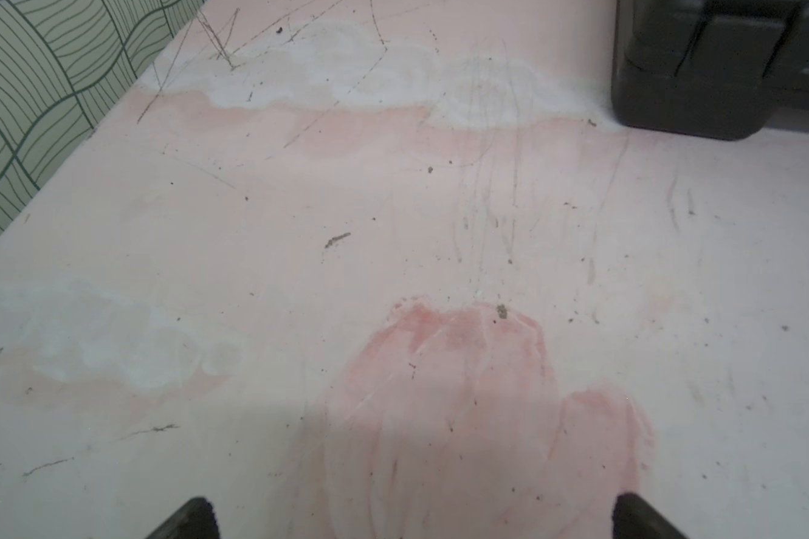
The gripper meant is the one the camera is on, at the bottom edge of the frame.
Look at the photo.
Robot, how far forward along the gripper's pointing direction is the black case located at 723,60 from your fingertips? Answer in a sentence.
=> The forward offset of the black case located at 723,60 from the gripper's fingertips along the gripper's axis is 14.2 cm.
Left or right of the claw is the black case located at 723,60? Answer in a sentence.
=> From the hand's current position, the black case located at 723,60 is to the right.
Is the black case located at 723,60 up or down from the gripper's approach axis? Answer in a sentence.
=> For pointing at the black case located at 723,60, the required vertical shift in the gripper frame is up.
